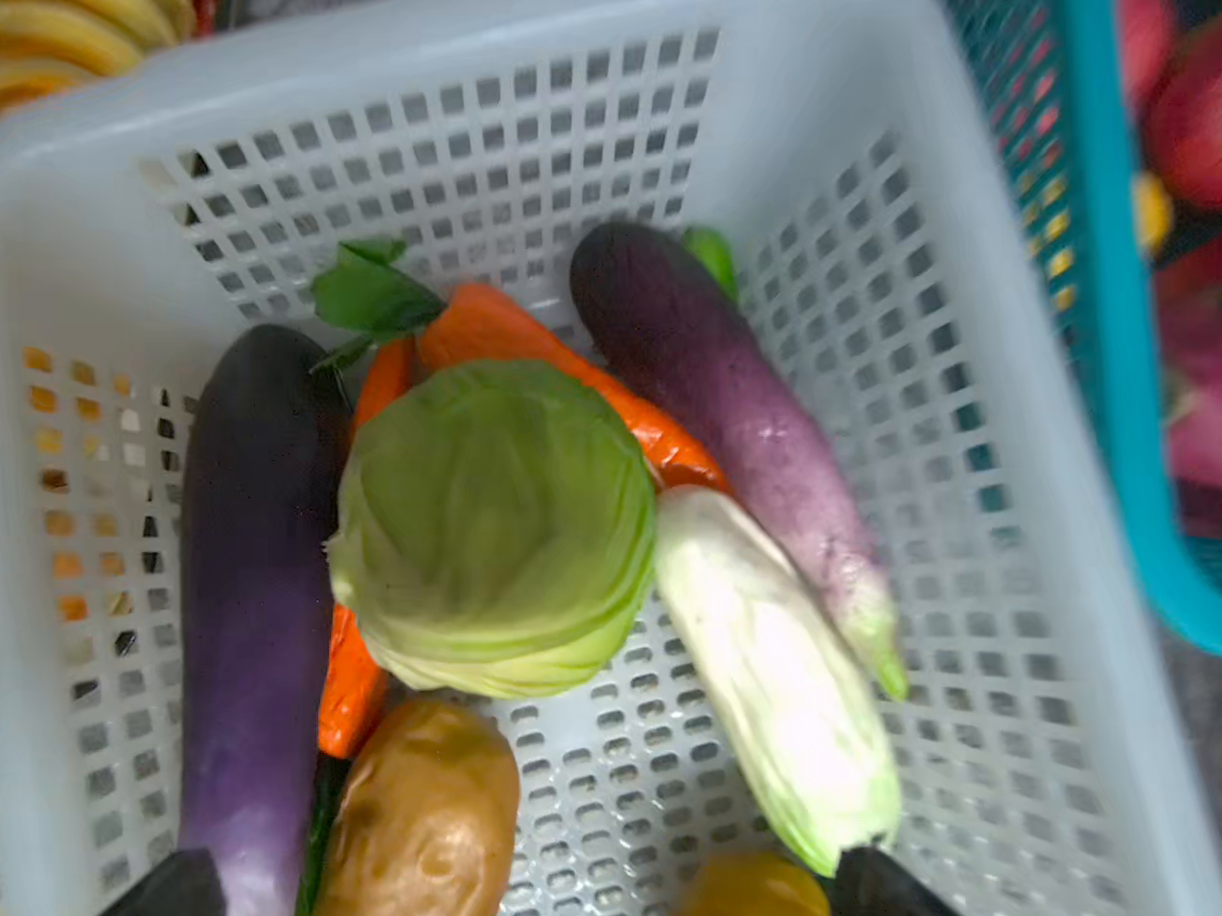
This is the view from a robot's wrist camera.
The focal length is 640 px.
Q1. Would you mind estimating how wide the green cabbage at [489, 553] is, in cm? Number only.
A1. 8.8

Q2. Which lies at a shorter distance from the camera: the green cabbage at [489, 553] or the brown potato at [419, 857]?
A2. green cabbage

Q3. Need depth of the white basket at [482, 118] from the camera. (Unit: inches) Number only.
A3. 7.3

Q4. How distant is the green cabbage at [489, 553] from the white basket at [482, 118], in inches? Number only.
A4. 4.7

